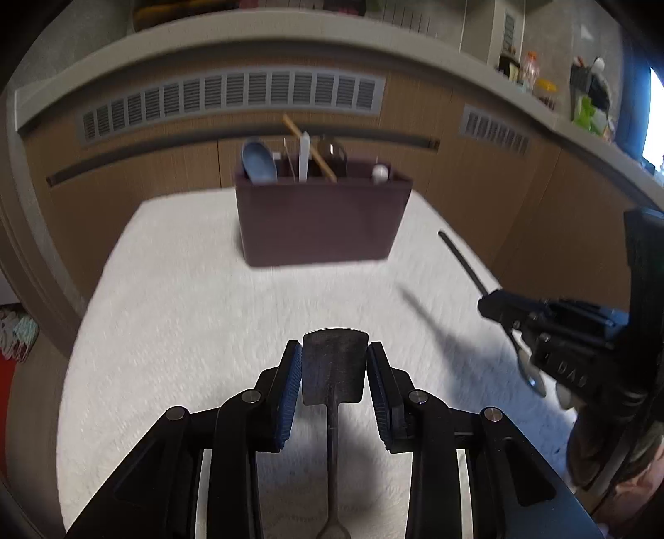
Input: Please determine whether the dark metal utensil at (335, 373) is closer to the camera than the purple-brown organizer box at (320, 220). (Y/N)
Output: Y.
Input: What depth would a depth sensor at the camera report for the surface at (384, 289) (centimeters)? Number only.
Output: 28.1
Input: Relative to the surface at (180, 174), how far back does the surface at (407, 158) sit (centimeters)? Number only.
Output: 9.0
